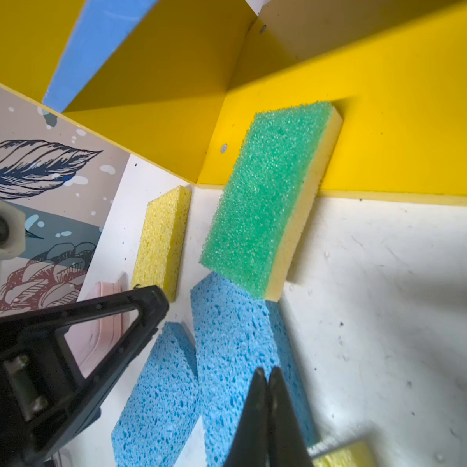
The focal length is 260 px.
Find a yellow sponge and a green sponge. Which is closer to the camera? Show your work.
Yellow sponge: at (164, 229), depth ≈ 28.9 cm
Green sponge: at (291, 137), depth ≈ 16.6 cm
Comparison: 16.6 < 28.9
Closer to the camera: green sponge
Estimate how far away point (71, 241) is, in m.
0.52
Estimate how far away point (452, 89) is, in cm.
12.8
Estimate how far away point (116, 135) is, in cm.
22.2
